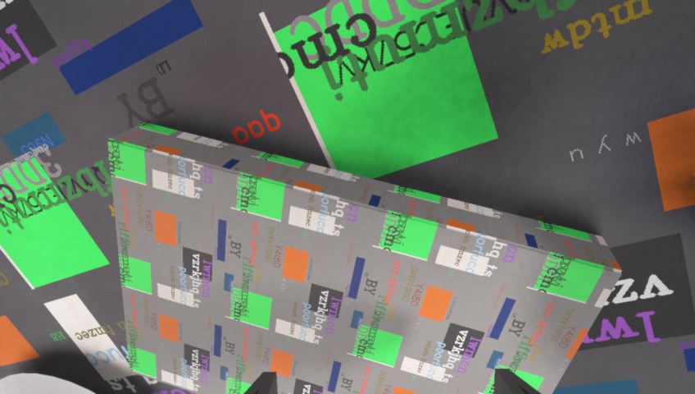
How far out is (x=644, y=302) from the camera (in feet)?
0.645

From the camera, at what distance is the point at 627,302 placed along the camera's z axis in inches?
7.82

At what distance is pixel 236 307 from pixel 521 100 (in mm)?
162

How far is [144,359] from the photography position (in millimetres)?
251

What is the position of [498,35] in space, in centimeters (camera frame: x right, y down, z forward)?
(5.7, -6.0, 16.3)

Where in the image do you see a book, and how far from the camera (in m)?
(336, 277), 0.196 m

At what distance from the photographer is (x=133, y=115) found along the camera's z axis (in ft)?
0.699

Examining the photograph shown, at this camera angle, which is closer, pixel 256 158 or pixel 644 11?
pixel 644 11

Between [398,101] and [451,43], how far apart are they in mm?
30

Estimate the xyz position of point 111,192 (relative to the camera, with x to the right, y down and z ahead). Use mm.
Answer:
(-129, -2, 237)

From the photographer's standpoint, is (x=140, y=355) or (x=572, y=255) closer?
(x=572, y=255)

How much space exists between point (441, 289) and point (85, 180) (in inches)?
7.72

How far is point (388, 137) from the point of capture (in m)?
0.190

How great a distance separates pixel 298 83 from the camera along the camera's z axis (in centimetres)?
18.8

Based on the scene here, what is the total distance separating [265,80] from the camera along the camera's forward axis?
19.1 centimetres

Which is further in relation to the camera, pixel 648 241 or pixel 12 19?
pixel 12 19

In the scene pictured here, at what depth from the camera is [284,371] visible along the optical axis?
23.0 cm

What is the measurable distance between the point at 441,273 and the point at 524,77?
0.277ft
